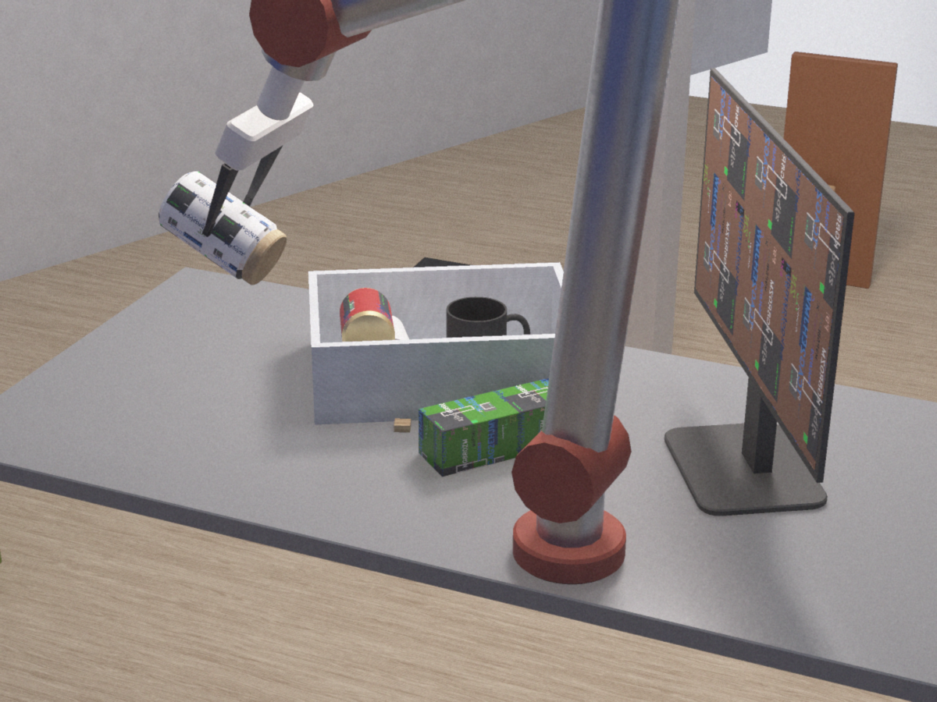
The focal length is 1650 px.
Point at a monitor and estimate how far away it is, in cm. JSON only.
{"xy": [766, 313], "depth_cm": 203.1}
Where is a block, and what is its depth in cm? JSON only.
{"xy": [402, 425], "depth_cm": 226.5}
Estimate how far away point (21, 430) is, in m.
2.268
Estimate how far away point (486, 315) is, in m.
2.432
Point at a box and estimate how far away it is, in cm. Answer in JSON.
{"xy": [481, 427], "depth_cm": 216.0}
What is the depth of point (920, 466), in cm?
219.6
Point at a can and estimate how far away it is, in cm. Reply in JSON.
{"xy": [366, 317], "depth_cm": 227.0}
